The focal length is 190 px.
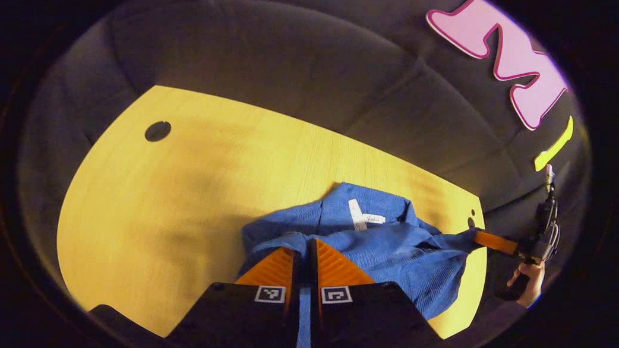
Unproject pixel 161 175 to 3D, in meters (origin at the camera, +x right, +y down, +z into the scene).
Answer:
(-0.242, 0.001, 0.244)

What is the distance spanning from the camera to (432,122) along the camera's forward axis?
0.31m

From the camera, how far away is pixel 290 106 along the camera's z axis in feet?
1.17

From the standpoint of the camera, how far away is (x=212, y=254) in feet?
0.71

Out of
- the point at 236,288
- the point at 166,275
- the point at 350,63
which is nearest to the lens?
the point at 236,288

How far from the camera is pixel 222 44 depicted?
0.749ft

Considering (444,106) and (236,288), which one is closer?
(236,288)

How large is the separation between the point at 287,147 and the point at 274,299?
0.32 metres

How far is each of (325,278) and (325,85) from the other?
1.038 ft

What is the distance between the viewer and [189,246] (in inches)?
8.21

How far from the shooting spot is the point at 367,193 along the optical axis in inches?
13.12

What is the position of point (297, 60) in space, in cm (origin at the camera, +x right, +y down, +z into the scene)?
(-1.8, -20.9, 25.8)

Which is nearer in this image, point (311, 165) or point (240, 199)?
point (240, 199)

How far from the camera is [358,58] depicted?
23.6cm

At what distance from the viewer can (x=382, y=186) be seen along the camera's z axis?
0.38 m

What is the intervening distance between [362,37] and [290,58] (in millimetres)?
120

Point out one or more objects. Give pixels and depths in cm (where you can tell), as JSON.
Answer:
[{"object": "wooden tabletop", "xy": [174, 196], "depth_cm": 23.6}, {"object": "blue garment", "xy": [376, 244]}]

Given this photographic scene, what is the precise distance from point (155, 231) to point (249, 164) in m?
0.20
